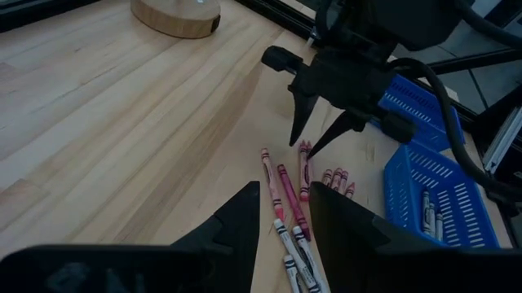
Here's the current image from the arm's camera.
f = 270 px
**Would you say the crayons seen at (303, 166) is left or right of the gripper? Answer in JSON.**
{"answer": "right"}

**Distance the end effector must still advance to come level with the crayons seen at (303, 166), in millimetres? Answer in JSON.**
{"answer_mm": 208}

